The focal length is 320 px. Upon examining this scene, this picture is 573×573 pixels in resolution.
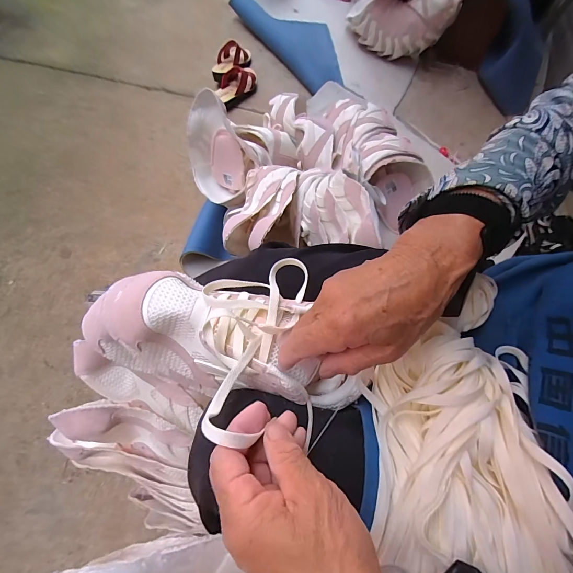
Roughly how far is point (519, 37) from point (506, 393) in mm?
1594

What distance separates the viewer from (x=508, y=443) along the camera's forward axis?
0.234 m

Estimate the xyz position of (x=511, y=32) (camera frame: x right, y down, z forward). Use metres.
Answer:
(0.843, -0.952, 1.216)

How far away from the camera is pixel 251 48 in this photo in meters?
1.343

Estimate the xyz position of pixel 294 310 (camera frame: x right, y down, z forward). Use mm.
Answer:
(7, 22, 288)

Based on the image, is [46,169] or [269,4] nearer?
[46,169]

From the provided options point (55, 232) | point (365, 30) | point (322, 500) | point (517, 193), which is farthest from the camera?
point (365, 30)

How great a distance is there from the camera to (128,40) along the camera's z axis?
1.337 meters

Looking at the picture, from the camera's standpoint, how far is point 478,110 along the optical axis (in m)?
1.249

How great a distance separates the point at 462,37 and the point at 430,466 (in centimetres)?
157.8

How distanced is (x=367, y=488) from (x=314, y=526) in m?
0.102

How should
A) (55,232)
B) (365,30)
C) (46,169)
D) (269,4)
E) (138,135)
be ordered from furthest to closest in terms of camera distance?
(269,4) > (365,30) > (138,135) > (46,169) > (55,232)

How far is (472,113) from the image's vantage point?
121.7cm

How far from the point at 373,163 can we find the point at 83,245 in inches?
28.37

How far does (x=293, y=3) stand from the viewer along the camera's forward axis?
5.321 feet

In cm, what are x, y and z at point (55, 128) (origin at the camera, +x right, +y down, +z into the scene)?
(-73.7, -50.2, 103.2)

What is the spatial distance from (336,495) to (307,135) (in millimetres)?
662

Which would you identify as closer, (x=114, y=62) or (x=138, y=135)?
(x=138, y=135)

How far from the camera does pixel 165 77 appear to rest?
1.221 meters

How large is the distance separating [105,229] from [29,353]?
0.341m

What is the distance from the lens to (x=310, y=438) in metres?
0.253

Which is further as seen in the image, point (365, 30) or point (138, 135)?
point (365, 30)

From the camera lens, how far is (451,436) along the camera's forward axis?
238 millimetres
